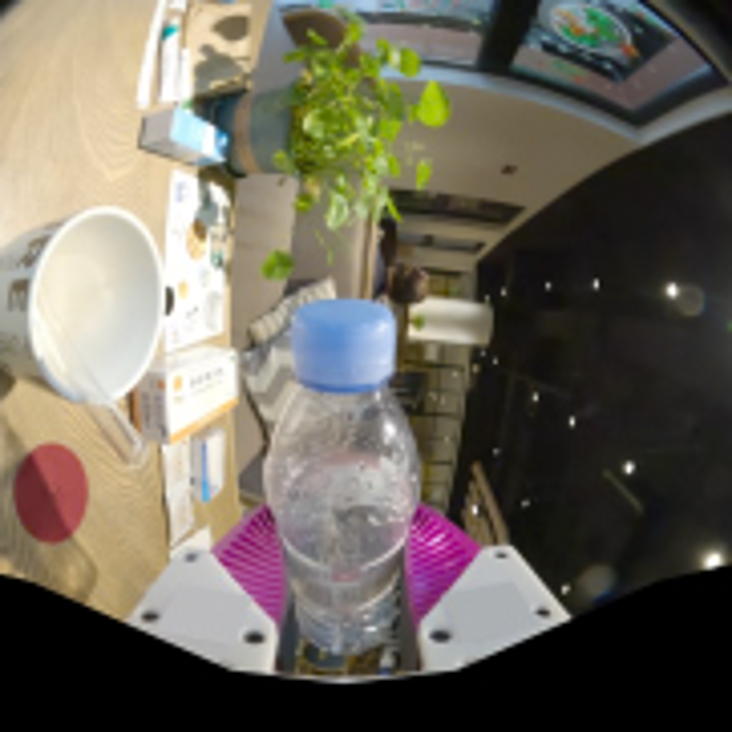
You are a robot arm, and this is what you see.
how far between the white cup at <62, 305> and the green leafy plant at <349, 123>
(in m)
0.3
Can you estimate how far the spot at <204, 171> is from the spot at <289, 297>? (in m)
0.9
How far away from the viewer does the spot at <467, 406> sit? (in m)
5.8
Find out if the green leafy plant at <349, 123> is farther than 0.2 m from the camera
Yes.
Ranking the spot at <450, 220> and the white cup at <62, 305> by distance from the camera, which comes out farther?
spot at <450, 220>
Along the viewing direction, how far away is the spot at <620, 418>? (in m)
2.2
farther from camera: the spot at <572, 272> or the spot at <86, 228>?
spot at <572, 272>
